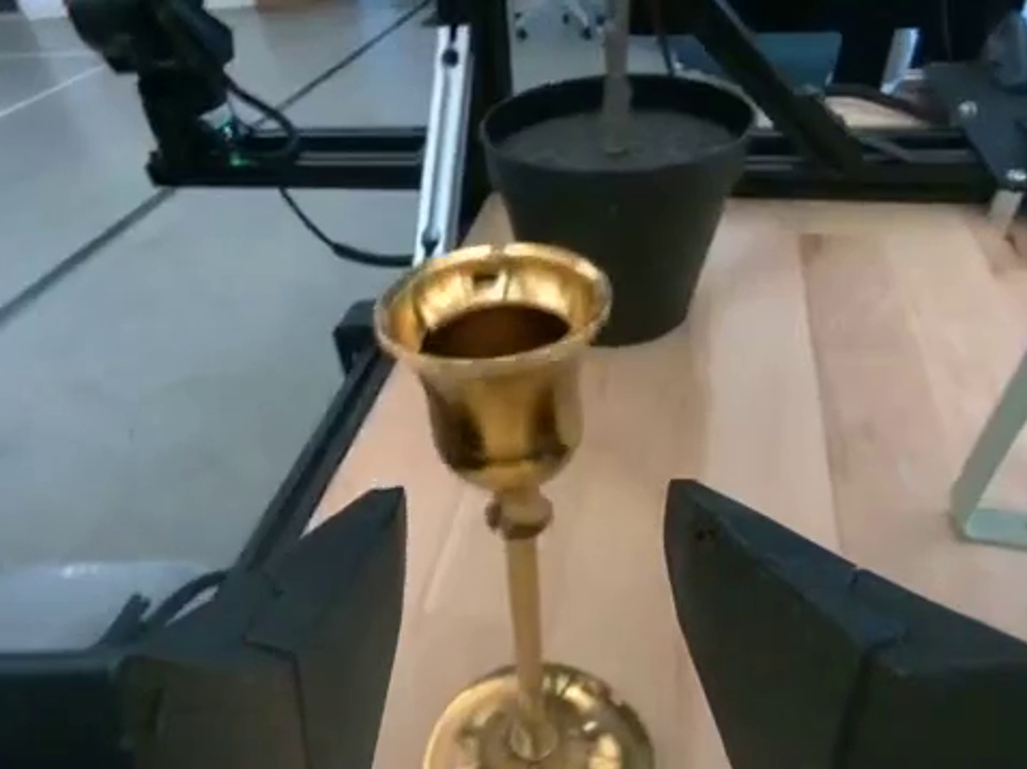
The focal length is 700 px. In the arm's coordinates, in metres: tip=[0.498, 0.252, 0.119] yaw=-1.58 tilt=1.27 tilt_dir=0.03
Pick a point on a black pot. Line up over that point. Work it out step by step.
Black pot: at (622, 194)
Spot straight below the gripper: (542, 508)
Error right in the image: about 0.043 m
Error up in the image: about 0.185 m
Image right, in the arm's axes = (cos(yaw), sin(yaw)) = (cos(-1.58), sin(-1.58)) = (-0.009, -1.000)
Image up, in the arm's axes = (-sin(yaw), cos(yaw)) = (1.000, -0.009)
Move = error right * image right + error up * image up = 0.043 * (-0.009, -1.000) + 0.185 * (1.000, -0.009) = (0.185, -0.045) m
Target = tip + move = (0.498, 0.252) + (0.185, -0.045) = (0.683, 0.207) m
Length of the move = sqrt(0.185^2 + (-0.045)^2) = 0.190 m
Already lined up (within 0.02 m)? 0.190 >= 0.02, so no
